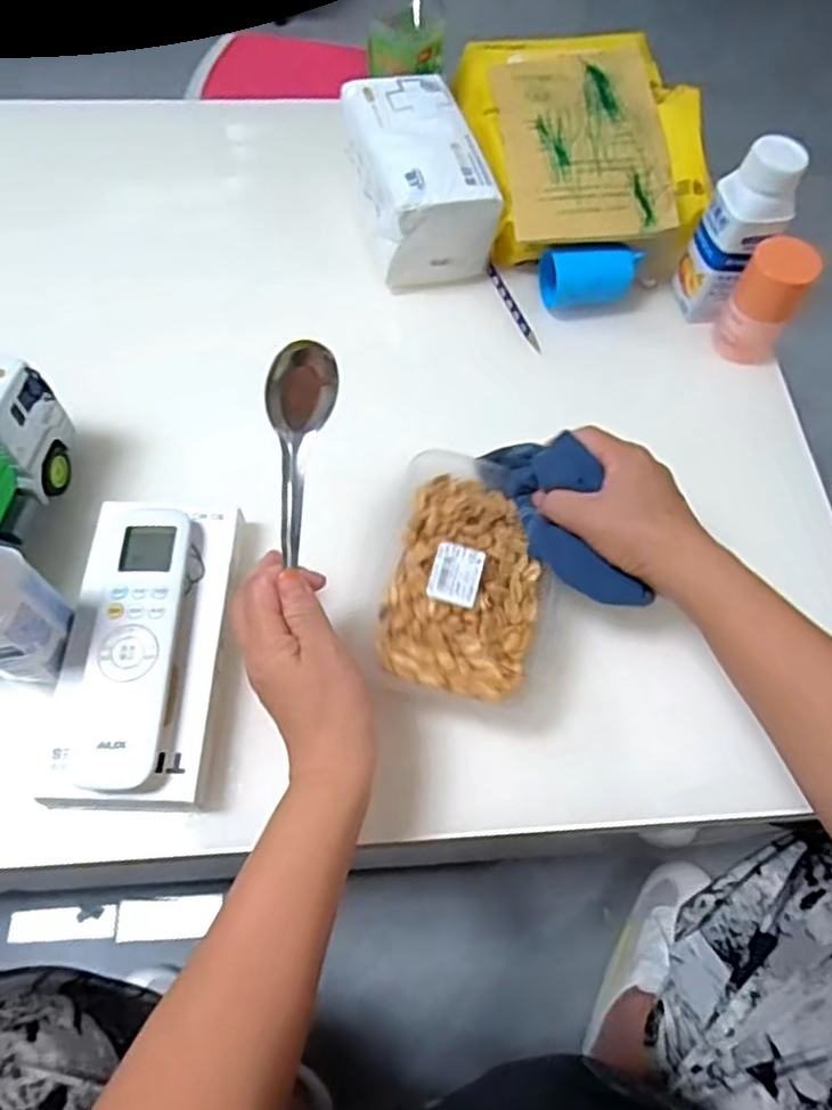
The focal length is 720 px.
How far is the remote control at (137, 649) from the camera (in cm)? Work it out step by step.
Edge pixels: (153, 508), (105, 793)
True size parallel to the image plane ≈ 17.2 cm
Size in pixels = sqrt((153 - 105)^2 + (793 - 508)^2) = 289 px
Distance from the camera = focal length * true size / size in pixels = 720 * 17.2 / 289 = 42.9 cm
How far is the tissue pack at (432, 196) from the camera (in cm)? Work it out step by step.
Edge pixels: (401, 76), (448, 285)
True size parallel to the image plane ≈ 17.9 cm
Size in pixels = sqrt((448 - 401)^2 + (285 - 76)^2) = 214 px
Distance from the camera = focal length * true size / size in pixels = 720 * 17.9 / 214 = 60.2 cm
